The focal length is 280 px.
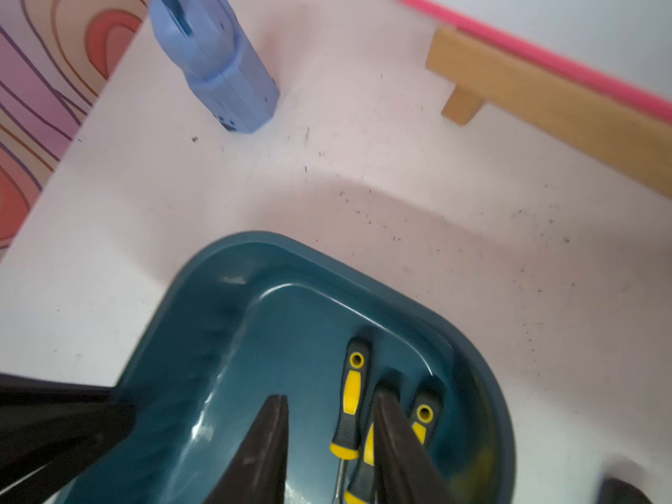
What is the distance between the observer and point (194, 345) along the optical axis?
7.30 inches

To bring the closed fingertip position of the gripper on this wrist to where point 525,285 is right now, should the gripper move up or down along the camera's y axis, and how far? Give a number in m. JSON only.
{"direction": "up", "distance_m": 0.032}

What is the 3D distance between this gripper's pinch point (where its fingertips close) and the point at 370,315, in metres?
0.095

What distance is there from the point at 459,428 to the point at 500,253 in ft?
0.321

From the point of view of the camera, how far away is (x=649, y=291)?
0.148m

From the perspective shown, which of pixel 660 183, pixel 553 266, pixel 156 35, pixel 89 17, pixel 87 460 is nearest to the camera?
pixel 660 183

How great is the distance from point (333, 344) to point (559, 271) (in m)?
0.144

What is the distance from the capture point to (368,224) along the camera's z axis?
0.205 metres

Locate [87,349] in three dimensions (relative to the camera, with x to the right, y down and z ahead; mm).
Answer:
(-221, 81, 255)

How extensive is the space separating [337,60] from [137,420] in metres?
0.290

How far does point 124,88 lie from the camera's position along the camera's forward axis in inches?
13.67

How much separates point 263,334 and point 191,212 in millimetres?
129

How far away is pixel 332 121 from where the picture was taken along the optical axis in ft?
0.779

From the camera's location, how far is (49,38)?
1.139 feet

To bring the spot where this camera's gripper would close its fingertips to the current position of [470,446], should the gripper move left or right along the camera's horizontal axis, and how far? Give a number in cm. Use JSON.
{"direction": "right", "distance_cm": 6.5}

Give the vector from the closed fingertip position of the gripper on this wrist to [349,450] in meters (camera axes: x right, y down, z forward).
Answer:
(0.006, 0.056, 0.068)

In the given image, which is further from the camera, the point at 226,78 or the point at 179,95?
the point at 179,95

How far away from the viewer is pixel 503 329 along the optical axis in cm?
16.4

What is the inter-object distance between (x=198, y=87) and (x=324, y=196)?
0.407ft

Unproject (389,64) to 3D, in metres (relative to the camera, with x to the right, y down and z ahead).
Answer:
(0.045, -0.146, 0.235)

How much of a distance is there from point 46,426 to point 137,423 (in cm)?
5.4

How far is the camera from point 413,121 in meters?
0.215

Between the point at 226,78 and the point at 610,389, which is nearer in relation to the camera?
the point at 610,389

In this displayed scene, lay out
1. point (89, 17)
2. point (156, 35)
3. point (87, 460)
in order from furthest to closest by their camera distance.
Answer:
point (89, 17)
point (156, 35)
point (87, 460)

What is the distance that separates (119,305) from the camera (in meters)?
0.257

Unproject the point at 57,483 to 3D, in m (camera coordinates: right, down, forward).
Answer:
(-0.123, 0.095, 0.126)

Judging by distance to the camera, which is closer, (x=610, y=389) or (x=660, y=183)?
(x=660, y=183)
